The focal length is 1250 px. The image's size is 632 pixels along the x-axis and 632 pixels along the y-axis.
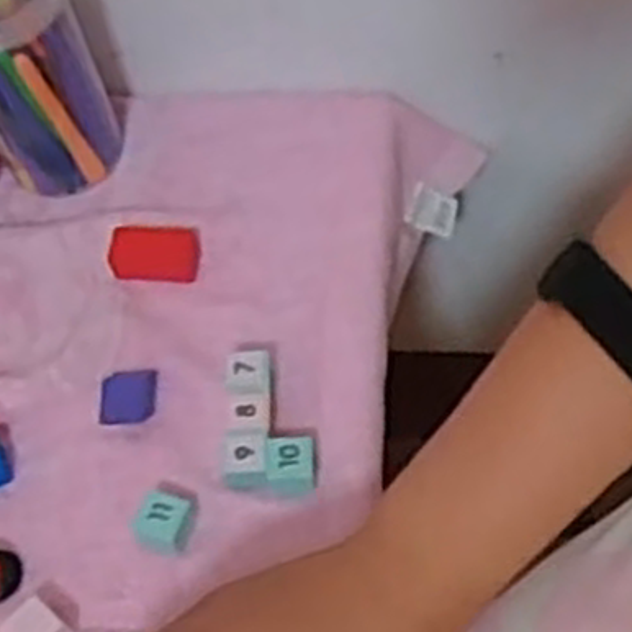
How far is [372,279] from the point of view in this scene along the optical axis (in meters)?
0.638

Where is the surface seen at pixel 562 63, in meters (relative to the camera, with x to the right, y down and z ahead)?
(0.133, -0.136, 0.662)

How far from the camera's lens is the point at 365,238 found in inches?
25.54

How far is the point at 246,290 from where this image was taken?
0.648 metres

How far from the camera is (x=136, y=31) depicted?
0.684 metres

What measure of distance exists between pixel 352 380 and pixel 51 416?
147mm

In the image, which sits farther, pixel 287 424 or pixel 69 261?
pixel 69 261

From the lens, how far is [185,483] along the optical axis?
0.595 m

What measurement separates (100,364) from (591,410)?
288mm

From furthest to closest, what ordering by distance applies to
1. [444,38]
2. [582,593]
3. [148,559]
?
[444,38] > [148,559] > [582,593]

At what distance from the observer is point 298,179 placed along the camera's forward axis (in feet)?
2.224

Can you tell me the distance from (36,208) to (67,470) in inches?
6.33

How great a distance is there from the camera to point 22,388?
629 millimetres

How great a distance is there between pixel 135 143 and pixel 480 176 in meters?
0.206

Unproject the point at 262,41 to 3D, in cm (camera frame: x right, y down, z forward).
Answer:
(-2.8, -14.7, 67.4)

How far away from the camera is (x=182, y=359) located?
63.3 cm

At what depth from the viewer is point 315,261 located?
64.8cm

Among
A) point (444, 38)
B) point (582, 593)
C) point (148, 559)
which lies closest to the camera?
point (582, 593)

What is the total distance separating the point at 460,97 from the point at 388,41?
2.35 inches

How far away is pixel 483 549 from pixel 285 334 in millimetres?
214

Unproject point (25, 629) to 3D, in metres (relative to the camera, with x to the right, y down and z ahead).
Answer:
(-0.124, 0.135, 0.554)

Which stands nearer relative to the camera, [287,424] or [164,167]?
[287,424]

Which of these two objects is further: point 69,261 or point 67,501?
point 69,261
